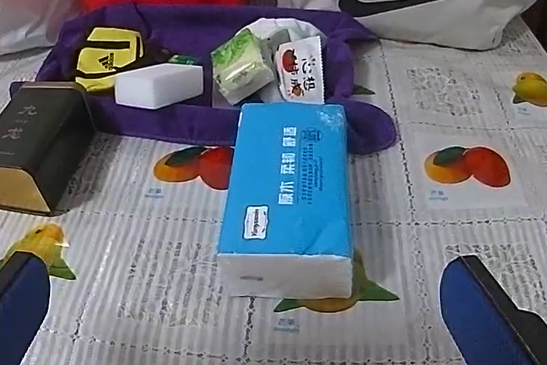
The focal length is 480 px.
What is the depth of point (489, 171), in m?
0.398
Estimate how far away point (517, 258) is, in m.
0.327
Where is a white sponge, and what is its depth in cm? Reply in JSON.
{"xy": [163, 85], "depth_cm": 43.8}
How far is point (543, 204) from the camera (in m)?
0.362
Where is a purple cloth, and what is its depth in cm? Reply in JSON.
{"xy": [194, 32], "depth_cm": 61.6}
